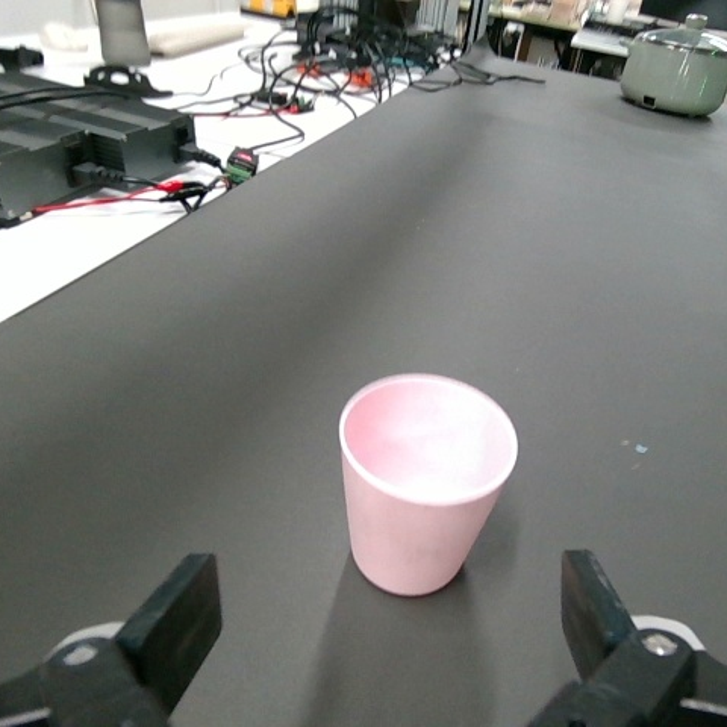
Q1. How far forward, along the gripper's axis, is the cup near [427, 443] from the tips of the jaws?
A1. 5.2 inches.

